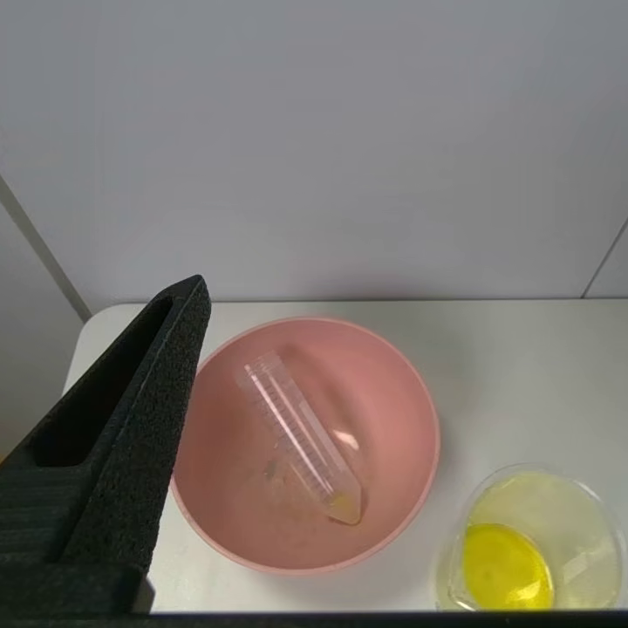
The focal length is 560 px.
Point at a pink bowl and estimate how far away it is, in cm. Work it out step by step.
Pixel: (255, 520)
Endpoints: (280, 572), (339, 320)
Size in the image = √((339 − 280)² + (572 − 320)²) = 259 px
True size ≈ 14.8 cm
Depth = focal length × true size ÷ size in the image = 560 × 14.8 ÷ 259 = 32.0 cm
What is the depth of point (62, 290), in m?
0.417
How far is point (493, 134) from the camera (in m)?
0.318
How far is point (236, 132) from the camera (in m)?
0.304
